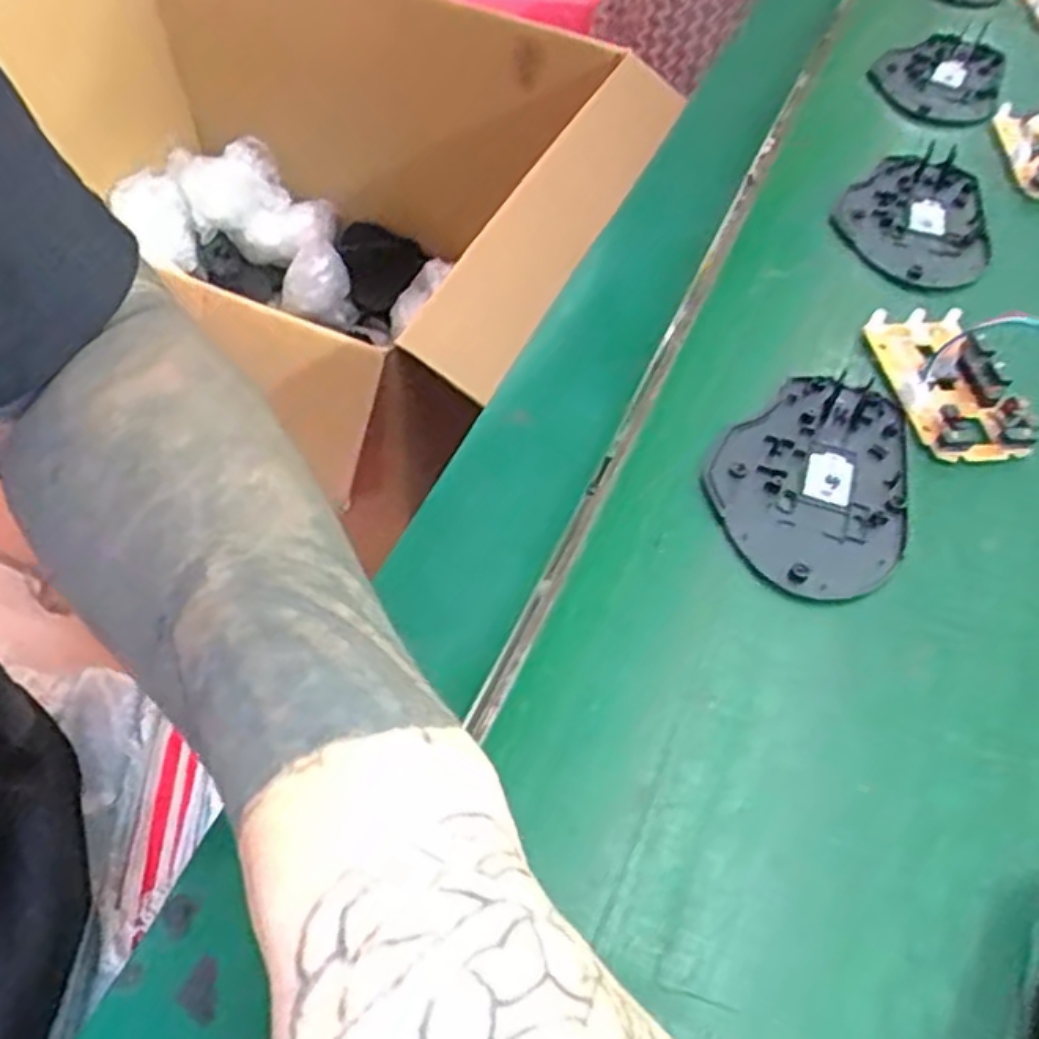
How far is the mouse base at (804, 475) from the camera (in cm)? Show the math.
Edges: (804, 375), (805, 601)
Physical span: about 8.7 cm
Span in the image = sqrt((805 - 804)^2 + (601 - 375)^2) = 226 px
Focal length: about 920 px
Distance = focal length * physical span / span in the image = 920 * 8.7 / 226 = 35.4 cm
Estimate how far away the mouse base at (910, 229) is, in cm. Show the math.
Edges: (828, 220), (985, 220)
Physical span: about 8.1 cm
Span in the image = 985 - 828 = 157 px
Distance = focal length * physical span / span in the image = 920 * 8.1 / 157 = 47.5 cm
